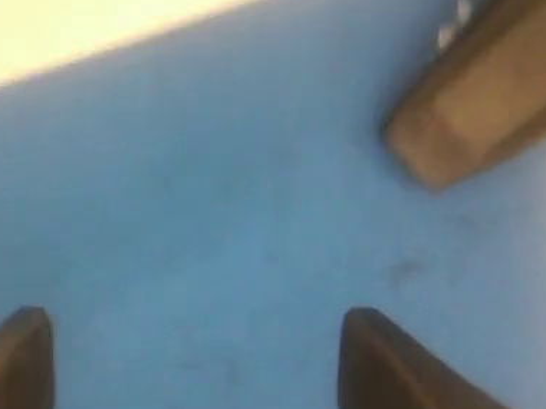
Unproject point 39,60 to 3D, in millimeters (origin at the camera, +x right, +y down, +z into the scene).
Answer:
(-84, -52, 249)

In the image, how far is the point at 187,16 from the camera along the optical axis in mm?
265

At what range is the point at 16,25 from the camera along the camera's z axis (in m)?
0.252

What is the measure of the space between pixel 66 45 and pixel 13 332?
0.171m

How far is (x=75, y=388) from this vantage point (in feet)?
0.695

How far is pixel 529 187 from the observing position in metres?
0.261

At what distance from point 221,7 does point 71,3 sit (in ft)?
0.185

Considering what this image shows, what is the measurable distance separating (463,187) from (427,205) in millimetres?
15

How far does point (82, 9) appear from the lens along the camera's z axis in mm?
259

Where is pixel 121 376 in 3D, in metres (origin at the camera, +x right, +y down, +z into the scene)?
(-0.047, 0.054, 0.216)

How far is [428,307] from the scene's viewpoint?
0.241m

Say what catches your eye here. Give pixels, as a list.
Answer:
- blue cover (224, 233)

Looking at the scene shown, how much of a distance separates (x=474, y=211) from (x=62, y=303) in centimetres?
14.4

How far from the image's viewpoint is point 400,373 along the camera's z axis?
9.9cm

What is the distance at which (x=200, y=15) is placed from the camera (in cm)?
26.5
